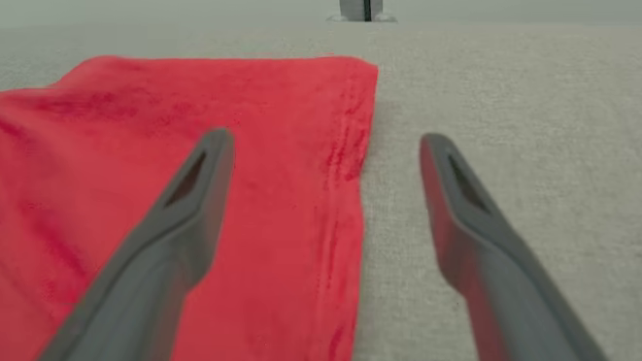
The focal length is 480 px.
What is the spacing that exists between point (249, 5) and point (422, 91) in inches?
19.41

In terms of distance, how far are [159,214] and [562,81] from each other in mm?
279

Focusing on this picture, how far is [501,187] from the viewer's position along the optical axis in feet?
0.727

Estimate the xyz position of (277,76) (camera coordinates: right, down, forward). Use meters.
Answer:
(-0.023, -0.056, 0.251)

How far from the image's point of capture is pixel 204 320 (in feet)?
0.583

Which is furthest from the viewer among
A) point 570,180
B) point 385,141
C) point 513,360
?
point 385,141

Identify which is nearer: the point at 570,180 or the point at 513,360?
the point at 513,360

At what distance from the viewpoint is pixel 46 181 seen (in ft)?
0.691

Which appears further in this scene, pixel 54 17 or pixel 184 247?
pixel 54 17

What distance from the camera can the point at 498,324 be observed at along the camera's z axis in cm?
6.9

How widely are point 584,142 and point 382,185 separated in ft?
0.358

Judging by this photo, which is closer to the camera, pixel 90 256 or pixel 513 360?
pixel 513 360

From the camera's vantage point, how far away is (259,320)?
0.577ft

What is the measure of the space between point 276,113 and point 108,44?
9.44 inches

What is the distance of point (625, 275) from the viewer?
0.184 m

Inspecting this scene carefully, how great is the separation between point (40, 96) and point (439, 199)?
235 mm

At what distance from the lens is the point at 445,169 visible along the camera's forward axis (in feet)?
0.311

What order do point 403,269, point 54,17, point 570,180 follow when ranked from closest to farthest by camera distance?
point 403,269
point 570,180
point 54,17

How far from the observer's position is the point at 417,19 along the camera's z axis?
664 millimetres

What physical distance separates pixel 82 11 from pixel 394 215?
761 mm

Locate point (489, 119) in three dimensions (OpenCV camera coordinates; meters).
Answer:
(0.094, -0.034, 0.260)

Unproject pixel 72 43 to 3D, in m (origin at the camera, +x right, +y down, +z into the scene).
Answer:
(-0.220, -0.121, 0.410)

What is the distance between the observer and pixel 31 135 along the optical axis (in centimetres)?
22.8
